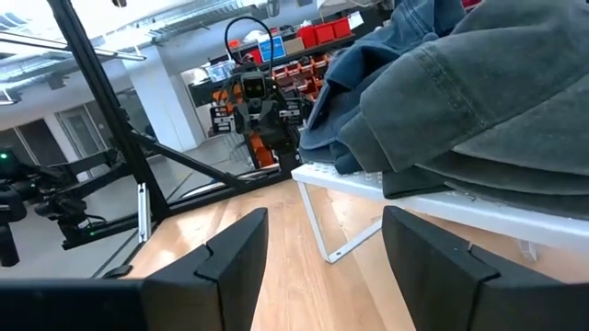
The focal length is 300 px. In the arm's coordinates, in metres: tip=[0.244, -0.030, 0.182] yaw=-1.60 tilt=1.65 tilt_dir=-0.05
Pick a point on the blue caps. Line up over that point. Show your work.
Blue caps: pixel (369, 64)
Going straight down, the gripper lands: below the picture
Offset right in the picture ≈ 0.077 m
Offset up in the picture ≈ 0.199 m
Picture right, in the arm's axes = (cos(yaw), sin(yaw)) = (cos(-1.60), sin(-1.60)) = (-0.029, -1.000)
Picture up, in the arm's axes = (-sin(yaw), cos(yaw)) = (1.000, -0.029)
Move = offset right × picture right + offset up × picture up = 0.077 × (-0.029, -1.000) + 0.199 × (1.000, -0.029) = (0.197, -0.083) m
New position = tip + move = (0.244, -0.030) + (0.197, -0.083) = (0.441, -0.113) m
Length of the move = √(0.197² + (-0.083)²) = 0.214 m
Already lined up (within 0.02 m)? 0.214 ≥ 0.02, so no
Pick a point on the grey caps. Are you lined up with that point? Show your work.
Grey caps: pixel (497, 101)
Going straight down, the gripper lands: below the picture
Offset right in the picture ≈ 0.105 m
Offset up in the picture ≈ 0.062 m
Picture right, in the arm's axes = (cos(yaw), sin(yaw)) = (cos(-1.60), sin(-1.60)) = (-0.029, -1.000)
Picture up, in the arm's axes = (-sin(yaw), cos(yaw)) = (1.000, -0.029)
Move = offset right × picture right + offset up × picture up = 0.105 × (-0.029, -1.000) + 0.062 × (1.000, -0.029) = (0.059, -0.107) m
New position = tip + move = (0.244, -0.030) + (0.059, -0.107) = (0.303, -0.137) m
Length of the move = √(0.059² + (-0.107)²) = 0.122 m
Lined up (within 0.02 m)? 0.122 ≥ 0.02, so no
